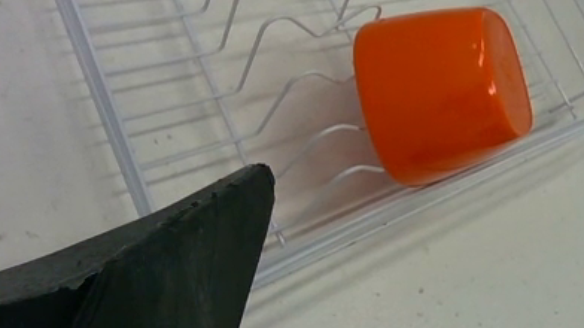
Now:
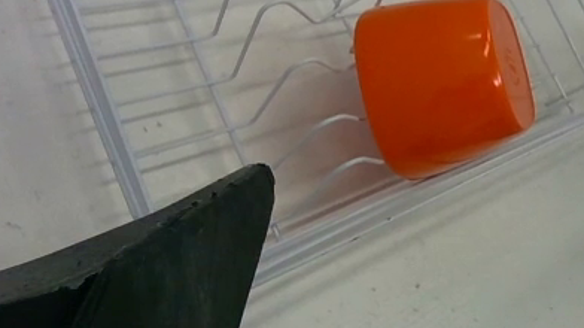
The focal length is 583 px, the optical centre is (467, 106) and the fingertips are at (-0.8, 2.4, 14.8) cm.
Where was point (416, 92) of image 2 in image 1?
[413, 101]
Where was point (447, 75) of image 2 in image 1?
[443, 84]
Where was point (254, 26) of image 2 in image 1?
[257, 40]
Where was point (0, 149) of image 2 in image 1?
[19, 163]
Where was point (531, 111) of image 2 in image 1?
[528, 118]
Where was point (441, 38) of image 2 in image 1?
[437, 48]
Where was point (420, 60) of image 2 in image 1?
[416, 70]
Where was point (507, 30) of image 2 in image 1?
[503, 40]
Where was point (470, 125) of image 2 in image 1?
[467, 133]
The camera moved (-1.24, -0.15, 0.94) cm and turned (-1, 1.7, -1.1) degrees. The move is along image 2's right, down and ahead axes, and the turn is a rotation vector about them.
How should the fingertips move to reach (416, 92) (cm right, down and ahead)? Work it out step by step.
Same point in image 1: (413, 101)
Lens distortion: small
Without the rotation = (413, 101) rotated by (1, -1.7, 1.1) degrees = (396, 90)
Parallax in x = 396 − 416 = -20 px
Pixels from centre = 396 − 467 = -71 px
Depth = (focal length × move right − pixels from centre × move ahead) ÷ parallax = (583 × (-1.24) − (-71) × 0.94) ÷ (-20) = (-722.92 − (-66.74)) ÷ (-20) = -656.18 ÷ (-20) = 32.8 cm
Right of the camera = (x − centre x) × depth ÷ focal length = (416 − 467) × 32.8 ÷ 583 = -2.9 cm
Down from the camera = (y − centre y) × depth ÷ focal length = (92 − 106) × 32.8 ÷ 583 = -0.8 cm
From the fingertips = (right, down, depth) − fingertips = (-2.9, -0.8, 32.8) − (-0.8, 2.4, 14.8) = (-2.1, -3.2, 18.0) cm
Between the fingers? no
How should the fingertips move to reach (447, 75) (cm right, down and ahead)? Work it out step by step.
Same point in image 1: (443, 84)
Lens distortion: small
Without the rotation = (443, 84) rotated by (1, -1.7, 1.1) degrees = (426, 73)
Parallax in x = 426 − 447 = -21 px
Pixels from centre = 426 − 467 = -41 px
Depth = (focal length × move right − pixels from centre × move ahead) ÷ parallax = (583 × (-1.24) − (-41) × 0.94) ÷ (-21) = (-722.92 − (-38.54)) ÷ (-21) = -684.38 ÷ (-21) = 32.6 cm
Right of the camera = (x − centre x) × depth ÷ focal length = (447 − 467) × 32.6 ÷ 583 = -1.1 cm
Down from the camera = (y − centre y) × depth ÷ focal length = (75 − 106) × 32.6 ÷ 583 = -1.7 cm
From the fingertips = (right, down, depth) − fingertips = (-1.1, -1.7, 32.6) − (-0.8, 2.4, 14.8) = (-0.3, -4.1, 17.8) cm
Between the fingers? no
